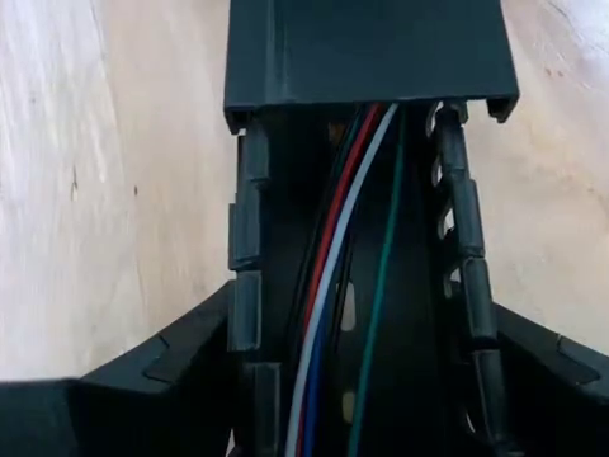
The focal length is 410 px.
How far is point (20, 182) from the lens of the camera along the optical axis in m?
0.113

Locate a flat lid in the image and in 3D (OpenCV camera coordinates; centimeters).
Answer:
(364, 51), at (1.1, -3.4, 7.8)

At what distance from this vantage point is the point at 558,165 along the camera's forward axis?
0.350 feet

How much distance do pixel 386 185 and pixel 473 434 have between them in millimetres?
53

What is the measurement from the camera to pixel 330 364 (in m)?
0.085

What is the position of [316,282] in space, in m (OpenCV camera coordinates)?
(0.002, 0.011, 0.083)

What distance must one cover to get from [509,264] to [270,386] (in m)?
0.067

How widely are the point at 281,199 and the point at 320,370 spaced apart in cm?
3.7

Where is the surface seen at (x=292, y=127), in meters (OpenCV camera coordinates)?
(-0.003, -0.023, 0.093)

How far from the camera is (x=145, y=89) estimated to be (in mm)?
119

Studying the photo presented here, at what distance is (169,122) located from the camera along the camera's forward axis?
0.116 meters

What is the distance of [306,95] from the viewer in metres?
0.076

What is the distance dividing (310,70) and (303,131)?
0.018 metres

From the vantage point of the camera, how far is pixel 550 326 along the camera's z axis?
9.6 centimetres

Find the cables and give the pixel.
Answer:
(331, 260)

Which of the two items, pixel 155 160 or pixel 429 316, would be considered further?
pixel 155 160

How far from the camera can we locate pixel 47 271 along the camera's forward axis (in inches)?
4.17

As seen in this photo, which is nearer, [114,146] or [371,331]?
[371,331]

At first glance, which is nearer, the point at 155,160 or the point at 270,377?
the point at 270,377
